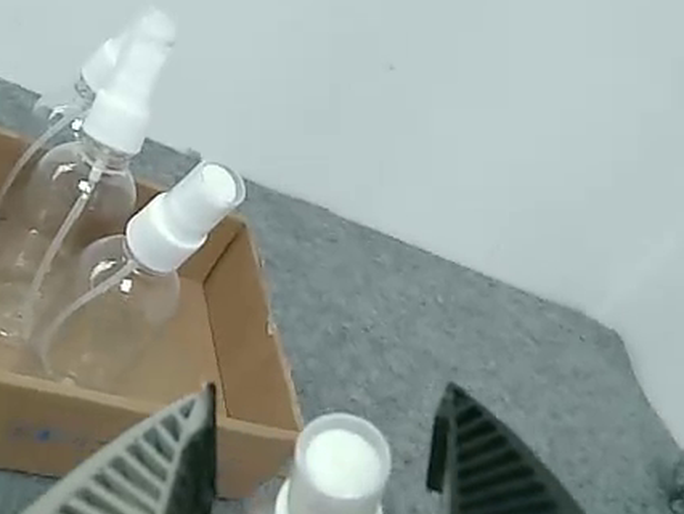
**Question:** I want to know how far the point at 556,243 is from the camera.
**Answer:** about 704 millimetres

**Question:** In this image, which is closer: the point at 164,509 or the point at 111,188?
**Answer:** the point at 164,509

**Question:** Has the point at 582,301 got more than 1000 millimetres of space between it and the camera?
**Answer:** no

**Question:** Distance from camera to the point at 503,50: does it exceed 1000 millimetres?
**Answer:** no

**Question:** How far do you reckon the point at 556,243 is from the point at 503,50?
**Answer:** about 223 millimetres

